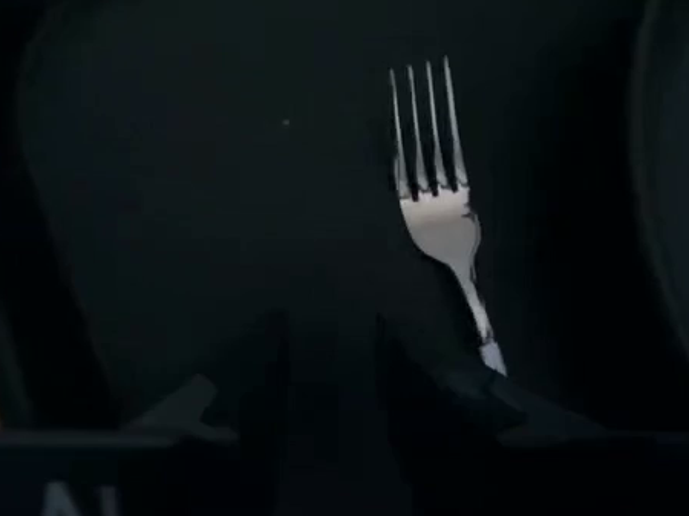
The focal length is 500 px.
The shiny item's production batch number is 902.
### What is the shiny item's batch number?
902

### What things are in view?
A fork, a dark surface and gripper jaws

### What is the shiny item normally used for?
It is used for picking up and eating food.

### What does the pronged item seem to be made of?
Shiny metal

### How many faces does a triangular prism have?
Five

### Compute the displacement from the fingertips to the fork at x=431, y=169 in the end-effector frame. No need to be exact. Spell it out.
right: three centimetres, up: three centimetres, forward: three centimetres

